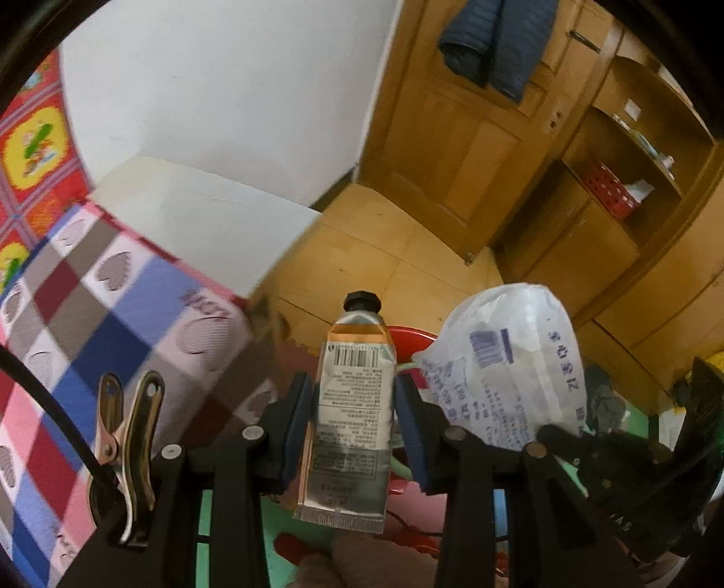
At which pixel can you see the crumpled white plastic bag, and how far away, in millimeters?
[507, 362], 163 millimeters

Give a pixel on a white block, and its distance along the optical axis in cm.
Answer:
(212, 213), 27.9 cm

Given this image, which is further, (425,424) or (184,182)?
(184,182)

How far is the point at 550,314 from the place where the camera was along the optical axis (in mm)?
159

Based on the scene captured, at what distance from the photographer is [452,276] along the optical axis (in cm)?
134.7

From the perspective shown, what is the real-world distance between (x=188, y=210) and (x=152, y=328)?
0.158m

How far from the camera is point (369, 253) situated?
4.330ft

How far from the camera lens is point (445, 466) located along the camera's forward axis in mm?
68

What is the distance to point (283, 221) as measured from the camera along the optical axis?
0.289 meters

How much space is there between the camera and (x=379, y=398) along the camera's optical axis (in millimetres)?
113

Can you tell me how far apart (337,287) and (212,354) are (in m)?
0.989

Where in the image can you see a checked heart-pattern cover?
[89,316]

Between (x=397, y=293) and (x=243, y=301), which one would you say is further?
(x=397, y=293)

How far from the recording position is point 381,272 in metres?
1.269

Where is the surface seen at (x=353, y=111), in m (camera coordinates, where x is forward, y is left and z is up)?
(1.082, -0.017, 0.941)

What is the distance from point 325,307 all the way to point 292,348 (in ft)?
0.732

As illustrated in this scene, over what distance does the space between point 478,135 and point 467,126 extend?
0.066 metres

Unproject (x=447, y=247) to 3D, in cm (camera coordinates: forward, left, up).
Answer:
(146.1, -54.3, 34.5)

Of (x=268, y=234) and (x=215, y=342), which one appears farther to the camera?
(x=268, y=234)

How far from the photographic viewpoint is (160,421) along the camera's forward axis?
0.164 m
